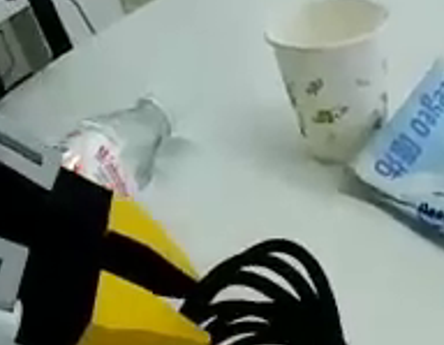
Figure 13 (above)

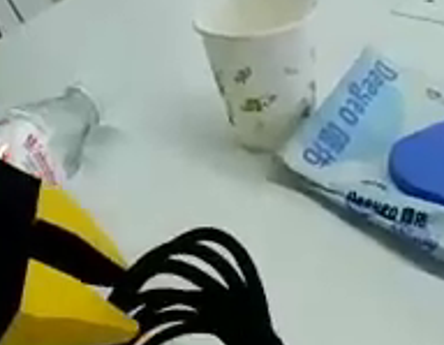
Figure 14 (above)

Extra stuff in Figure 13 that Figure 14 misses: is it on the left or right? left
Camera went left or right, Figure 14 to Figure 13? left
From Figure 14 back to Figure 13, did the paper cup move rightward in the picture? yes
